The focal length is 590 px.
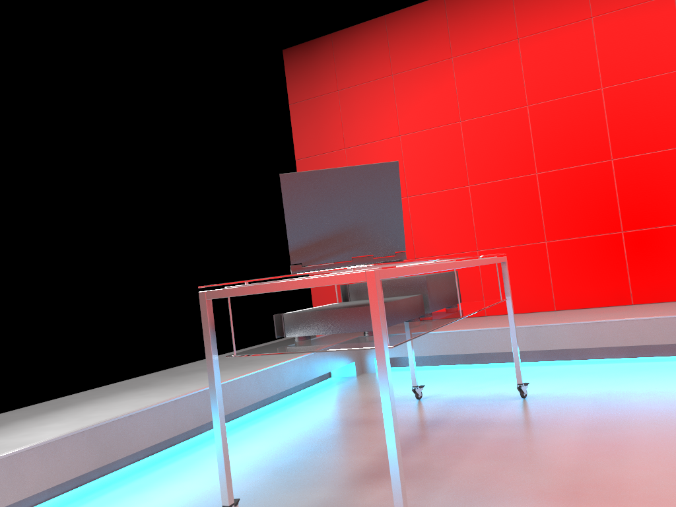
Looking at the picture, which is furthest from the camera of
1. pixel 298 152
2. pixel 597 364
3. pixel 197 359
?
pixel 298 152

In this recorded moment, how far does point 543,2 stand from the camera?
165 inches

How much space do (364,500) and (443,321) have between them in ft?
2.05

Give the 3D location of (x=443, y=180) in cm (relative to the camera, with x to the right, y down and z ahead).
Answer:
(83, -57, 456)

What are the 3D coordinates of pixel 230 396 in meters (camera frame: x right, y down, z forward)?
(-0.51, 0.67, 2.76)

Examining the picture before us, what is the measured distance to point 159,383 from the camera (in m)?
2.96

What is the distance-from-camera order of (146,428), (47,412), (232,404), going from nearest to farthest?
1. (146,428)
2. (47,412)
3. (232,404)

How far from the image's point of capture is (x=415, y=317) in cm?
204

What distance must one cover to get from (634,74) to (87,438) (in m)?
3.90

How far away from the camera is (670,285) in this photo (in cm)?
386

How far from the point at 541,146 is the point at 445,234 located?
3.09 ft

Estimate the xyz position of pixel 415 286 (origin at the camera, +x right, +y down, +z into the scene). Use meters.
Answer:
(0.29, 0.13, 2.21)

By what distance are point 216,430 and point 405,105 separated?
142 inches

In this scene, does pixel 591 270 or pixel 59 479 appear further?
pixel 591 270

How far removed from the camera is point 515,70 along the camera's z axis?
4293 mm

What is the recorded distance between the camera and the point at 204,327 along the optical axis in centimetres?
165

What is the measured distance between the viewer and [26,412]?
254cm

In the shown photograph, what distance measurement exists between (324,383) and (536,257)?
179 cm

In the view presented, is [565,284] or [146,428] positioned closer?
[146,428]

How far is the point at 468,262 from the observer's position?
2166 mm

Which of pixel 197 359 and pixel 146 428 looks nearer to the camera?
pixel 146 428

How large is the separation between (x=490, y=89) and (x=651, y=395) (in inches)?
103

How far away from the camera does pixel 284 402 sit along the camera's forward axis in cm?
335
